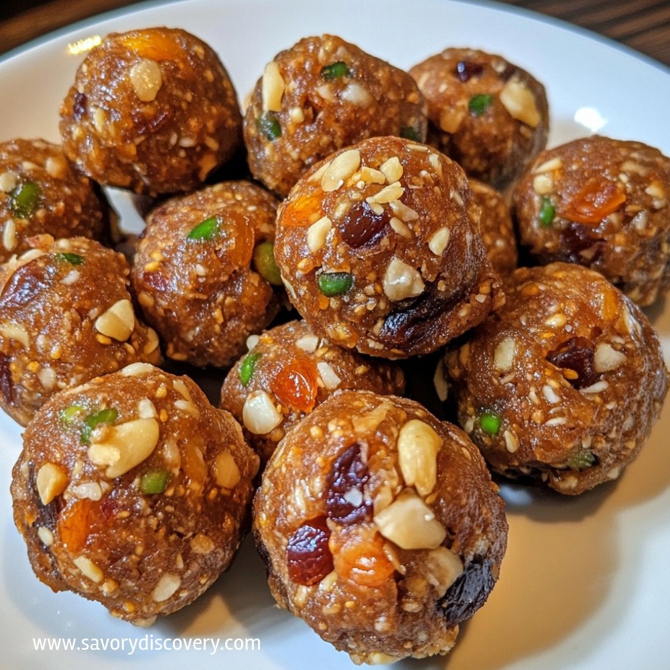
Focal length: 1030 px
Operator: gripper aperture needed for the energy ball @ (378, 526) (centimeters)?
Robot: 3 cm
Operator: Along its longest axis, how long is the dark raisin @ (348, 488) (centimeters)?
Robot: 1 cm
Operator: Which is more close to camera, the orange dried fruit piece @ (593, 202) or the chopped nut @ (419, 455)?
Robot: The chopped nut
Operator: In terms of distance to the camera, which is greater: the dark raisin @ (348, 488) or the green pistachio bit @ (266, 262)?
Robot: The green pistachio bit
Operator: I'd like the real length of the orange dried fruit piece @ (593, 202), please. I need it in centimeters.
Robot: 1 cm
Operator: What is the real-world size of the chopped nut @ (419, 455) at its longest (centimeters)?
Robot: 1 cm
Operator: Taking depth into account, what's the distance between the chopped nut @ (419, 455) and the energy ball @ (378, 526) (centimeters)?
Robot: 1 cm
